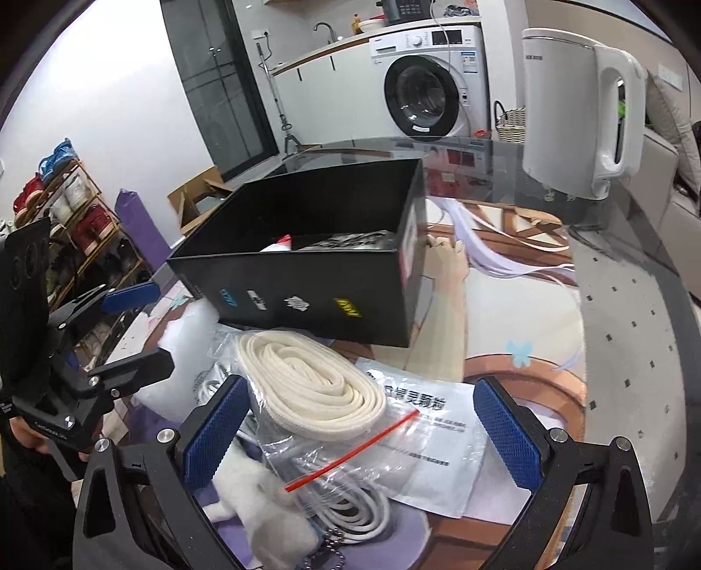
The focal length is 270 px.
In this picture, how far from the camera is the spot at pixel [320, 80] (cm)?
The camera is 141.3 centimetres from the spot at pixel [320, 80].
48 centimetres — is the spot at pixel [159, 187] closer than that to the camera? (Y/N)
N
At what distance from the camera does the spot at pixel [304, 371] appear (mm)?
142 millimetres or so.
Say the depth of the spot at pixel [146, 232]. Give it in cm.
Around 91.2 centimetres.
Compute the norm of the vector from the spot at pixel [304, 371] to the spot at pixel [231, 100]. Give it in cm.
The distance is about 247.4 centimetres.
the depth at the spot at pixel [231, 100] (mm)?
It's about 1548 millimetres away.
